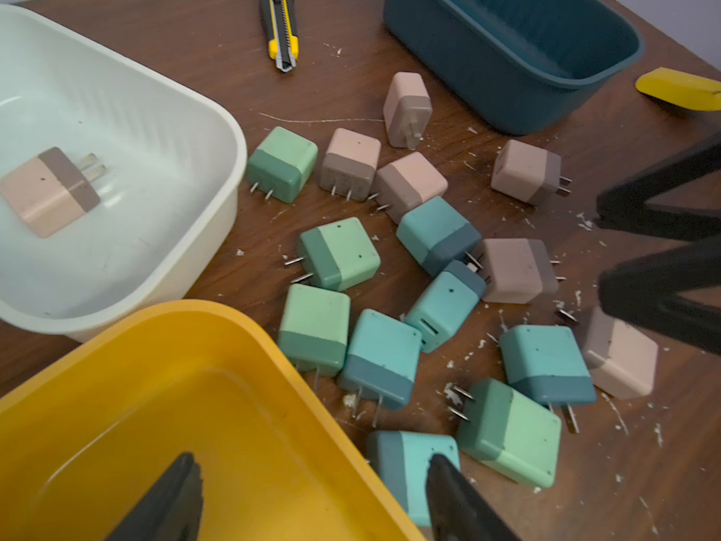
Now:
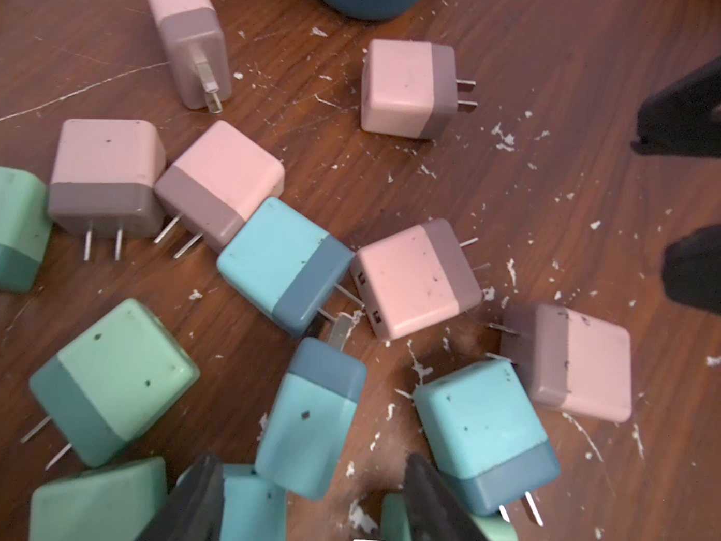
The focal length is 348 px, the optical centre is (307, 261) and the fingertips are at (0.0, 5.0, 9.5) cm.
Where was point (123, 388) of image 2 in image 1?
[348, 254]
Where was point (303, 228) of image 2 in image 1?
[456, 214]
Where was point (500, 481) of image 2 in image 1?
[554, 386]
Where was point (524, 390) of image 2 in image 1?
[578, 347]
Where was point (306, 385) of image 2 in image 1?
[453, 277]
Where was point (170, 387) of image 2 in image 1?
[370, 263]
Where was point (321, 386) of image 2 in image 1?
[461, 281]
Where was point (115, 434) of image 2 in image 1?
[340, 273]
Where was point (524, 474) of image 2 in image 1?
[570, 391]
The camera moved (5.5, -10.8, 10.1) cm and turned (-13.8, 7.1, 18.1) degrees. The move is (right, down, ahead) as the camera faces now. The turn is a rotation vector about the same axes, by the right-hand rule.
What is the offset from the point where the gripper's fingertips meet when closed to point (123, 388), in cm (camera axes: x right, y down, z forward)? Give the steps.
In image 1: (348, 254)
Lens distortion: small
With the camera's turn undone = (348, 254) rotated by (13.8, -7.1, -18.1) degrees = (288, 164)
Disparity in y = 164 - 388 = -224 px
Pixels from centre = 164 - 261 = -97 px
Depth = (focal length × move down - pixels from centre × move ahead) / disparity = (348 × (-10.8) - (-97) × 10.1) / (-224) = (-3758.4 - (-979.7)) / (-224) = -2778.7 / (-224) = 12.4 cm
Right of the camera ≈ -6.5 cm
Down from the camera ≈ 4.2 cm
Offset = (right, down, depth) - fingertips = (-6.5, 4.2, 12.4) - (0.0, 5.0, 9.5) = (-6.5, -0.8, 2.9) cm
If I closed now, would that point be between the fingertips? no
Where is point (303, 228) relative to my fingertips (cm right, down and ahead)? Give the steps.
In image 1: (456, 214)
Lens distortion: small
With the camera's turn undone = (456, 214) rotated by (13.8, -7.1, -18.1) degrees = (381, 89)
Disparity in y = 89 - 228 = -139 px
Pixels from centre = 89 - 261 = -172 px
Depth = (focal length × move down - pixels from centre × move ahead) / disparity = (348 × (-10.8) - (-172) × 10.1) / (-139) = (-3758.4 - (-1737.2)) / (-139) = -2021.2 / (-139) = 14.5 cm
Right of the camera = (x - centre x) × depth / focal length = (303 - 307) × 14.5 / 348 = -0.2 cm
Down from the camera = (y - centre y) × depth / focal length = (228 - 261) × 14.5 / 348 = -1.4 cm
Offset = (right, down, depth) - fingertips = (-0.2, -1.4, 14.5) - (0.0, 5.0, 9.5) = (-0.2, -6.4, 5.0) cm
If I closed now, would that point be between the fingertips? no
